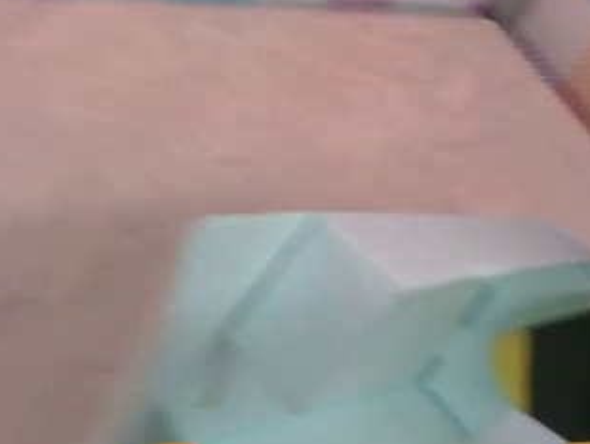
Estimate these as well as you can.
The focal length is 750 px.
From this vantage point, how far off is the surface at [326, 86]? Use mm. 647
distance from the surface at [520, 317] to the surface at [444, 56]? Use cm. 49
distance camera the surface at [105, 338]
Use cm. 42
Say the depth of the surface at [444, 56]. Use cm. 75
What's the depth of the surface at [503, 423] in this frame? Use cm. 34
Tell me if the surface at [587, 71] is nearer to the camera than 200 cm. yep
